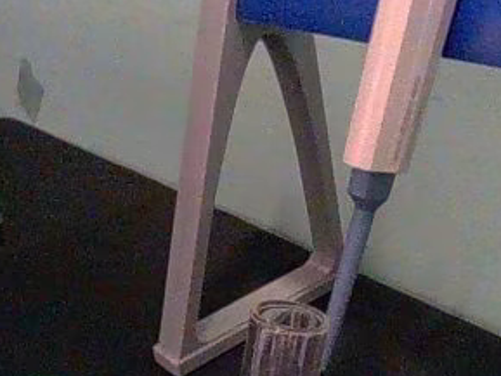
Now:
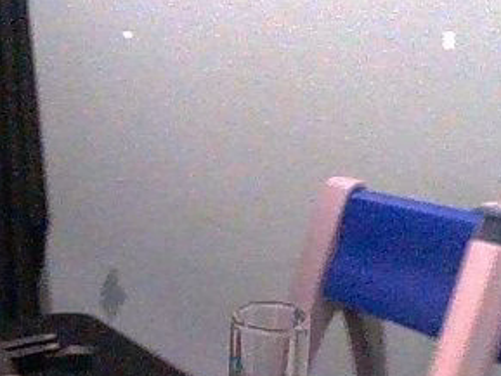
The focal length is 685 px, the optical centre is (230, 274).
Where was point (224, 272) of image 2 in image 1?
[141, 38]
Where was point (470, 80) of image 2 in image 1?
out of view
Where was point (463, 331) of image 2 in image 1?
[401, 14]
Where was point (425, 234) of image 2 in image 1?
out of view
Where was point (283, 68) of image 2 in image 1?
out of view
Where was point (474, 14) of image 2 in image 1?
out of view
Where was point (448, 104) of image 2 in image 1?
out of view
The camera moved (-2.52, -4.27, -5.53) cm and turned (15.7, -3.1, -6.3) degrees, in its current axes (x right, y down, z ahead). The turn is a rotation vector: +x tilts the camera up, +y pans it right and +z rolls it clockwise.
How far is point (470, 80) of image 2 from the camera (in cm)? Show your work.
In image 1: out of view, so can't triangulate
Depth ~ 45.5 cm
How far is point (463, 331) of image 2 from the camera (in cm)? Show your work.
In image 1: (401, 14)
Lens distortion: small
Corrected for the turn = (401, 14) rotated by (-15.7, 3.1, 6.3) degrees = (446, 231)
Parallax in y = 231 - 331 = -100 px
Pixels from centre = 231 - 274 = -43 px
Depth = (focal length * move down - pixels from centre * move ahead) / parallax = (685 * (-4.27) - (-43) * (-5.53)) / (-100) = (-2924.95 - 237.79) / (-100) = -3162.74 / (-100) = 31.6 cm
